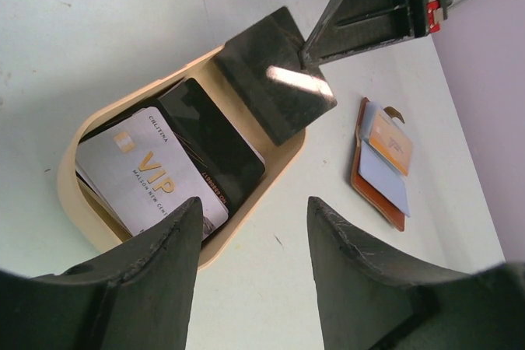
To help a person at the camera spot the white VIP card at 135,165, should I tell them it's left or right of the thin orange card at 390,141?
left
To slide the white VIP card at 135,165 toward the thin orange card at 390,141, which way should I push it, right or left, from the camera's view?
right
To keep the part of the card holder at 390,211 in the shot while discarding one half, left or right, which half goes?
left
